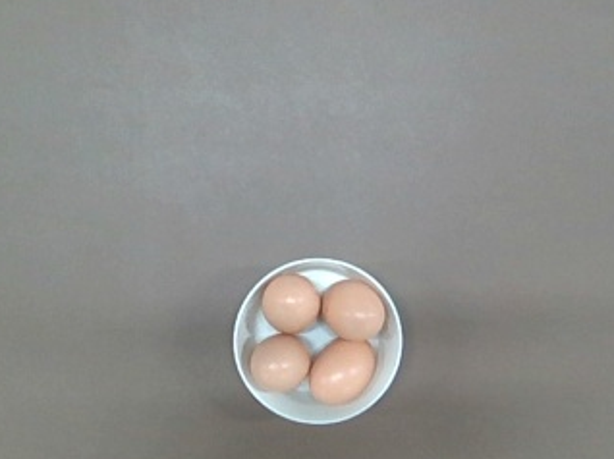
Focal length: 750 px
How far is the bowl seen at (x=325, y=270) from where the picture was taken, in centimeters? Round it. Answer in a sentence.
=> Relative to the camera, the bowl seen at (x=325, y=270) sits at a depth of 55 centimeters.
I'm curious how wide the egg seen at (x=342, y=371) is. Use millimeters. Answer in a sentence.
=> For the egg seen at (x=342, y=371), the width is 44 millimeters.
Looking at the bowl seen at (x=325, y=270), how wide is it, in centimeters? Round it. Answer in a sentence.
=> To fit around the bowl seen at (x=325, y=270), the fingers should spread 12 centimeters.
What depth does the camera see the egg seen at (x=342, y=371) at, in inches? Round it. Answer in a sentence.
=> The egg seen at (x=342, y=371) appears at a camera distance of 21 inches.
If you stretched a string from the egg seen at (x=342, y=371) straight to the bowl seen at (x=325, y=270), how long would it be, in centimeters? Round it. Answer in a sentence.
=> The bowl seen at (x=325, y=270) lies at a distance from the egg seen at (x=342, y=371) of about 8 centimeters.
